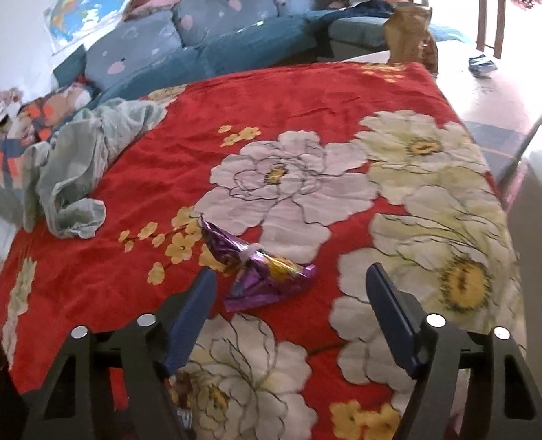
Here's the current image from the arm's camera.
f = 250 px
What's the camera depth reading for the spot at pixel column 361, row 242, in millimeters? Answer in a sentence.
The camera is 171 millimeters from the spot at pixel column 361, row 242.
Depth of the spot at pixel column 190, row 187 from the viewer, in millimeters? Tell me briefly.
Roughly 260 millimeters from the viewpoint.
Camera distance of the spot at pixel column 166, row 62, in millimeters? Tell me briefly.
Estimated at 1514 millimeters.
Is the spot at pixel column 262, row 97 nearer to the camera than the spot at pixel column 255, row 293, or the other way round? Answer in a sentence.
I'd say the spot at pixel column 255, row 293.
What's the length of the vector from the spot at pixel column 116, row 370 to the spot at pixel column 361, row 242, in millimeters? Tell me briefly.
approx 224 millimeters
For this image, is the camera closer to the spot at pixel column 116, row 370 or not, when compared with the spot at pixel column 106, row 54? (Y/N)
Y
